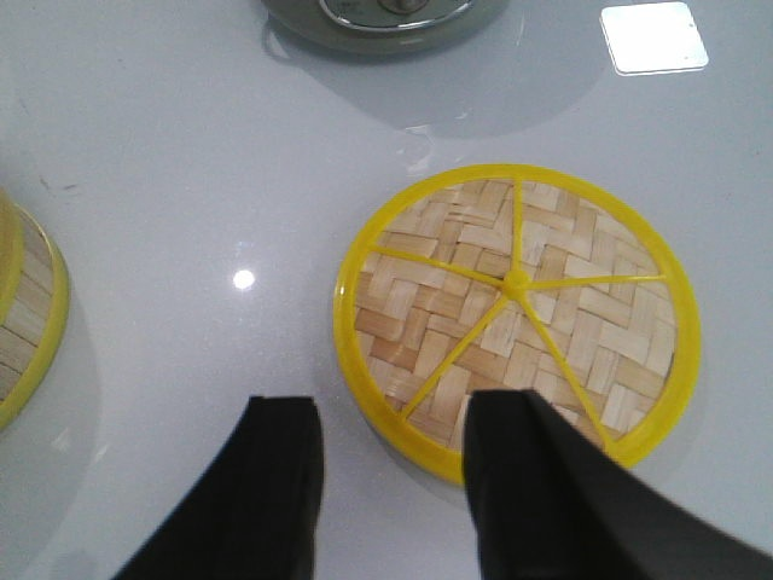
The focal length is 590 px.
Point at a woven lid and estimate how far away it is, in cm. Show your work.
Pixel: (573, 308)
Edge pixels: (336, 336), (693, 301)
Size in the image = √((693 − 336)² + (336 − 301)²) = 359 px
Actual size ≈ 21.8 cm
Distance = focal length × actual size / size in the image = 590 × 21.8 / 359 = 35.8 cm
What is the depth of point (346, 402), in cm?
36.4
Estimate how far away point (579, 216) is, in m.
0.387
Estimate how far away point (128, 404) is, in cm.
37.1
